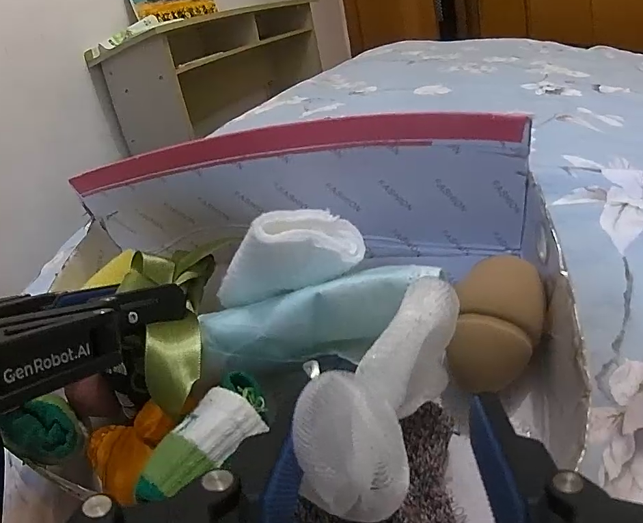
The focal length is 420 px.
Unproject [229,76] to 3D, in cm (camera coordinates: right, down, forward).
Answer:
(-48.9, -92.7, 194.1)

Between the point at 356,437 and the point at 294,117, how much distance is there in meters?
0.554

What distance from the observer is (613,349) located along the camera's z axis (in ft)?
0.501

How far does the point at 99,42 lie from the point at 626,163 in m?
1.689

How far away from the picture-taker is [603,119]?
15.28 inches

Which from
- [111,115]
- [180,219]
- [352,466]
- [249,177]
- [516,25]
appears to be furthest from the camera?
[516,25]

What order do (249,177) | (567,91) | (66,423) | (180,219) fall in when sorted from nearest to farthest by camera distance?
(66,423), (249,177), (180,219), (567,91)

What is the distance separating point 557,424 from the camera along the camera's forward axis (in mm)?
123

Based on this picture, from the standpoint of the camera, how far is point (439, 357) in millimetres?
123

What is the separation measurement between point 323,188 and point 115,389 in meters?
0.144

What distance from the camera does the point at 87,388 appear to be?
0.188 m

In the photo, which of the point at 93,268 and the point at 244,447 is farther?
the point at 93,268

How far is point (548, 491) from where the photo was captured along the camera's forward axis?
0.063 m

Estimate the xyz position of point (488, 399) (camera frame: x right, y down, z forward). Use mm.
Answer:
(44, 37, 101)

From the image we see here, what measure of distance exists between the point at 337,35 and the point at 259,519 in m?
3.506

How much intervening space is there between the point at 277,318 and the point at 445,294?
64mm

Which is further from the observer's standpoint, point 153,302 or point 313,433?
point 153,302

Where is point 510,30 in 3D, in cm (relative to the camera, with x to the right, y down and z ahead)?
(120.0, -160.5, 231.9)

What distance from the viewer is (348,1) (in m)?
2.984

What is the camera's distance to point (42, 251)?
1.238m

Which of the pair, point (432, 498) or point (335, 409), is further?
point (432, 498)

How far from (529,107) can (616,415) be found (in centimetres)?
42.4

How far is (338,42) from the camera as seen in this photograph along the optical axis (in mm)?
3068
